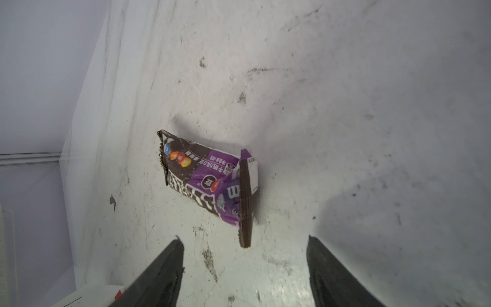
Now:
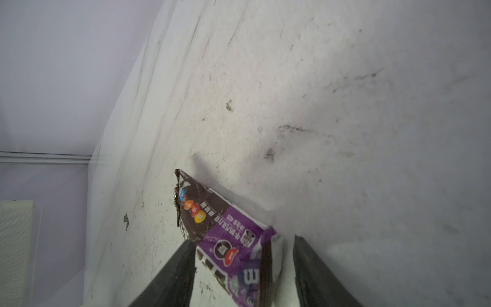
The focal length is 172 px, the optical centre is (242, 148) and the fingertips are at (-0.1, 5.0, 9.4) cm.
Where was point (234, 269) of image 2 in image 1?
[219, 190]
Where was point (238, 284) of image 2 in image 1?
[223, 200]
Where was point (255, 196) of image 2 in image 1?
[233, 137]
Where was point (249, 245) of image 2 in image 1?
[230, 172]
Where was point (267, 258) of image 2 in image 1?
[245, 175]
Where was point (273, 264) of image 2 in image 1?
[251, 180]
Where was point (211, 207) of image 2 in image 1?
[195, 154]
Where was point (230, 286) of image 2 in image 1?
[217, 204]
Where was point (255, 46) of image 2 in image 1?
[220, 1]
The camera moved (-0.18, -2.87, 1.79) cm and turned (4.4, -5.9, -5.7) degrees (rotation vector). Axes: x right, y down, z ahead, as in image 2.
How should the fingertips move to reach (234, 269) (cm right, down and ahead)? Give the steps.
In image 1: (219, 190)
Lens distortion: small
With the camera's turn undone = (219, 190) rotated by (-4.4, 5.9, 5.7) degrees = (232, 202)
Disparity in y = 202 - 269 = -67 px
Pixels from centre = 202 - 148 = 54 px
Depth = (focal length * move down - pixels from centre * move ahead) / disparity = (172 * (-2.87) - 54 * 1.79) / (-67) = (-493.64 - 96.66) / (-67) = -590.3 / (-67) = 8.8 cm
Right of the camera ~ -0.4 cm
Down from the camera ~ 5.8 cm
Offset = (right, down, depth) - fingertips = (-0.4, 5.8, 8.8) - (-0.1, 5.0, 9.4) = (-0.3, 0.8, -0.6) cm
Would the fingertips close on that exact spot? yes
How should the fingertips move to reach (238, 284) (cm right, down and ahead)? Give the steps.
In image 1: (223, 200)
Lens distortion: small
With the camera's turn undone = (223, 200) rotated by (-4.4, 5.9, 5.7) degrees = (235, 213)
Disparity in y = 213 - 284 = -71 px
Pixels from centre = 213 - 148 = 65 px
Depth = (focal length * move down - pixels from centre * move ahead) / disparity = (172 * (-2.87) - 65 * 1.79) / (-71) = (-493.64 - 116.35) / (-71) = -609.99 / (-71) = 8.6 cm
Right of the camera ~ -0.2 cm
Down from the camera ~ 6.4 cm
Offset = (right, down, depth) - fingertips = (-0.2, 6.4, 8.6) - (-0.1, 5.0, 9.4) = (-0.1, 1.4, -0.8) cm
Would the fingertips close on that exact spot? yes
